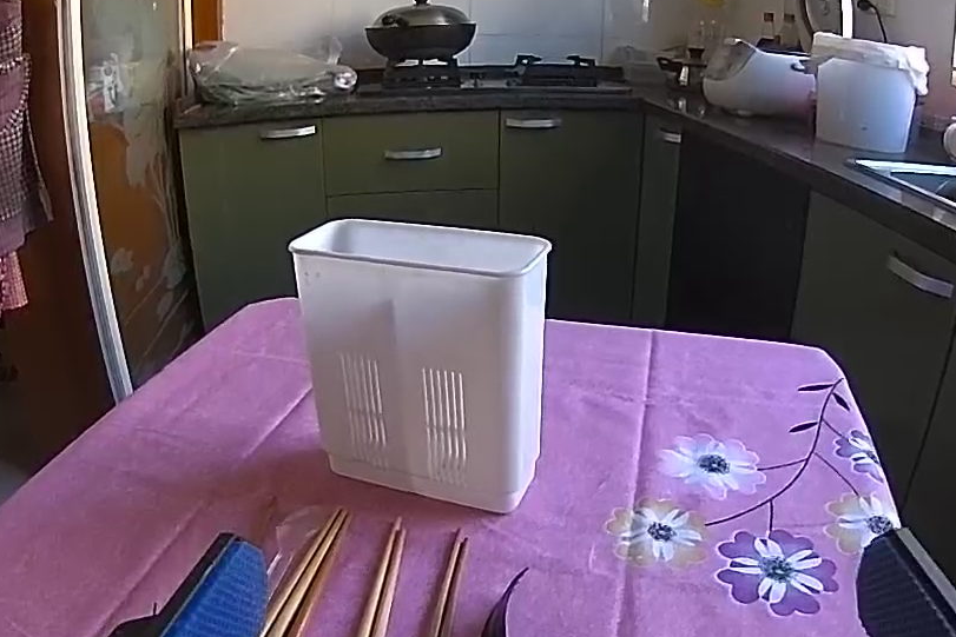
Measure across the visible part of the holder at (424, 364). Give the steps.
Physical size ≈ 16.4 cm
Edges: (410, 492), (421, 225)
Size in pixels = √((421 - 410)² + (492 - 225)²) = 267 px
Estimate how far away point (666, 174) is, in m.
1.802
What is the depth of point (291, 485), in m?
0.448
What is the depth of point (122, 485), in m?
0.432
